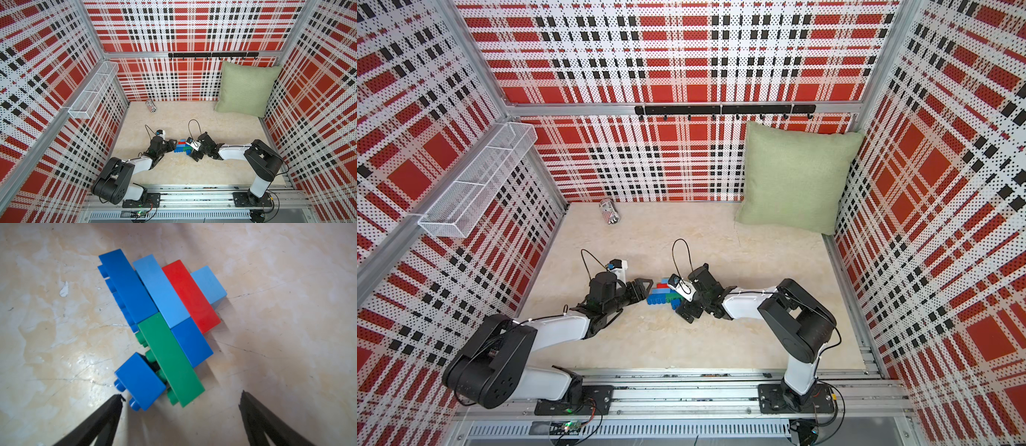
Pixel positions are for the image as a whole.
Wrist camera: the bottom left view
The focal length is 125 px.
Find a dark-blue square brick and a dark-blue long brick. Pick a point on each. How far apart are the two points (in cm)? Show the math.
Dark-blue square brick: pixel (191, 343), depth ~ 9.6 cm
Dark-blue long brick: pixel (127, 286), depth ~ 10.2 cm
Offset across the image ~ 6.7 cm
Depth offset = 10.2 - 9.6 = 0.6 cm
Total distance = sqrt(offset across the image**2 + depth offset**2) = sqrt(6.7**2 + 0.6**2) = 6.7 cm
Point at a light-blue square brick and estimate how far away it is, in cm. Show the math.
Position in the image: (210, 284)
Opposite edges: (199, 269), (219, 299)
Apparent size = sqrt((219 - 199)**2 + (299 - 269)**2) = 36 px
True size ~ 3.2 cm
Depth = focal length * true size / apparent size = 125 * 3.2 / 36 = 11.1 cm
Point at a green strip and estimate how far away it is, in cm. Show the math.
Position in the image: (169, 357)
Opposite edges: (160, 366), (183, 352)
Apparent size = sqrt((183 - 160)**2 + (366 - 352)**2) = 27 px
True size ~ 2.0 cm
Depth = focal length * true size / apparent size = 125 * 2.0 / 27 = 9.3 cm
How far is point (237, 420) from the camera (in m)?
0.113
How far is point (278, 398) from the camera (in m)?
0.121
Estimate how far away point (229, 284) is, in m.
0.149
